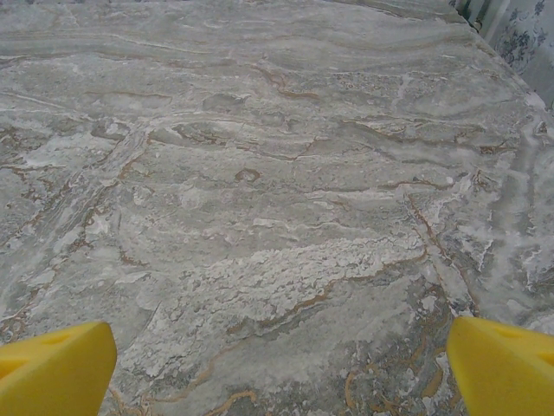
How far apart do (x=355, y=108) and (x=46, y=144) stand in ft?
0.701

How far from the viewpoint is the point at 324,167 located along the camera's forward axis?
0.693ft

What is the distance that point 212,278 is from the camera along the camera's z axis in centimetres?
16.3

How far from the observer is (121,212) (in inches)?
7.32

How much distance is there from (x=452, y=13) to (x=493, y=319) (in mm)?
342

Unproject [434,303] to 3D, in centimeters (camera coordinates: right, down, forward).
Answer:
(7.4, 4.5, 15.8)

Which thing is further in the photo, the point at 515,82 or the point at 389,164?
the point at 515,82

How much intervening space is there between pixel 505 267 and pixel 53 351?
0.627 ft

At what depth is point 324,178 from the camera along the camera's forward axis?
0.205 meters

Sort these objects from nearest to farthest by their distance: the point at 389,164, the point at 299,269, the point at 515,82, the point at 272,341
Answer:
the point at 272,341, the point at 299,269, the point at 389,164, the point at 515,82

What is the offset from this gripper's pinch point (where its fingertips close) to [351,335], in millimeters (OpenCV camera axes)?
(31, 21, 55)

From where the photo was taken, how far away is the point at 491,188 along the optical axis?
0.668 ft

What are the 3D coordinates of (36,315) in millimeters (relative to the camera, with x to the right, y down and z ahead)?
(-108, 48, 150)

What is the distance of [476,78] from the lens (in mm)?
279

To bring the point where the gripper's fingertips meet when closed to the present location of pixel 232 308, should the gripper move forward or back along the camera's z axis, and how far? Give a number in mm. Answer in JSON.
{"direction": "forward", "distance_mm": 61}

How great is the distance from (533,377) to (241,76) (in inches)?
10.35

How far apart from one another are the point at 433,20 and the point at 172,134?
0.977ft

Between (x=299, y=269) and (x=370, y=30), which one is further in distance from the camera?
(x=370, y=30)

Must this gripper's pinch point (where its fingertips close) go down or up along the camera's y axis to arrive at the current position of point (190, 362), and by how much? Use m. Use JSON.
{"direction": "down", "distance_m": 0.029}

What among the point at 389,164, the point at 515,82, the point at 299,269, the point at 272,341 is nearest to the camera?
the point at 272,341

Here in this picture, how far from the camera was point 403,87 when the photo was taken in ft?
0.881

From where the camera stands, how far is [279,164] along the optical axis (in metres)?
0.212

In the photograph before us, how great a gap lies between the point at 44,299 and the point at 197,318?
72 millimetres

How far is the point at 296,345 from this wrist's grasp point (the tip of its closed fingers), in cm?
5.7

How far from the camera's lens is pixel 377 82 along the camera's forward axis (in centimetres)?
27.1

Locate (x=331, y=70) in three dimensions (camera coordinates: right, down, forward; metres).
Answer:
(0.045, -0.115, 0.281)
